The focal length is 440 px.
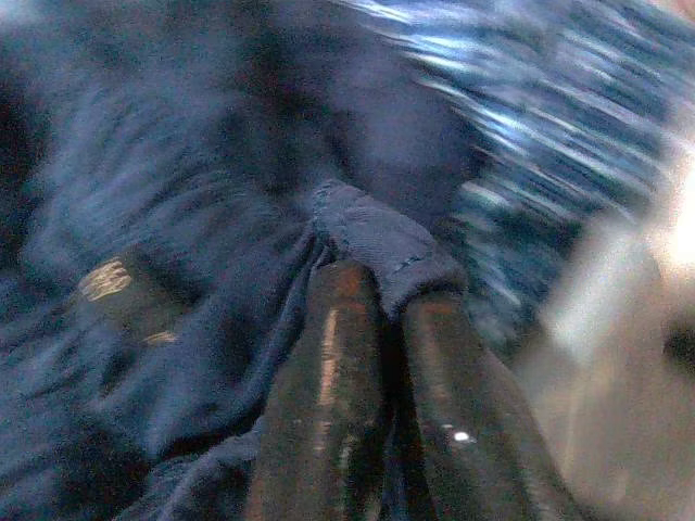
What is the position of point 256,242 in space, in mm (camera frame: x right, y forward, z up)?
(-24, 114, 5)

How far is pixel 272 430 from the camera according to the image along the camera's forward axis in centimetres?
5.8

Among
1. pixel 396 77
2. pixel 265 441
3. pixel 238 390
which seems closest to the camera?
pixel 265 441

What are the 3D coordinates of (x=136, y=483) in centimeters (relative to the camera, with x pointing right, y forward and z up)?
(-5.2, 10.5, -5.4)

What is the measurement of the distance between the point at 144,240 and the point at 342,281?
70mm

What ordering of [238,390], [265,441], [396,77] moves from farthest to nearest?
[396,77]
[238,390]
[265,441]

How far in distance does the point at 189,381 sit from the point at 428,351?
0.210 ft

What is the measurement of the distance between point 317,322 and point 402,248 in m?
0.023

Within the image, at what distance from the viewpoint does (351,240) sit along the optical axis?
3.65 inches

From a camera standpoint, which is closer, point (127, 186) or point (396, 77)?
point (127, 186)

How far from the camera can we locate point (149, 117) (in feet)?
0.426

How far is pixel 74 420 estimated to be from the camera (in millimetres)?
112

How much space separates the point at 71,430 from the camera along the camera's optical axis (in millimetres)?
110

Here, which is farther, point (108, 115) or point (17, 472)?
point (108, 115)

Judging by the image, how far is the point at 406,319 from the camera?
68 millimetres

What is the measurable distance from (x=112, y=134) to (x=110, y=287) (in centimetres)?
4.8

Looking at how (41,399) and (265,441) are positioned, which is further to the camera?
(41,399)

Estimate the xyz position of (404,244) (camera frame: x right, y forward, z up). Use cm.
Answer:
(1.0, 8.2, 0.3)

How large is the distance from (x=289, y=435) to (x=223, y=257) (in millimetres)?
66

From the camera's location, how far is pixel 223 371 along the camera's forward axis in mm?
101

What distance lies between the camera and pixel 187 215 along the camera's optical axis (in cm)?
11.7

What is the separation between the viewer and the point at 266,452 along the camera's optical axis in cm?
5.6
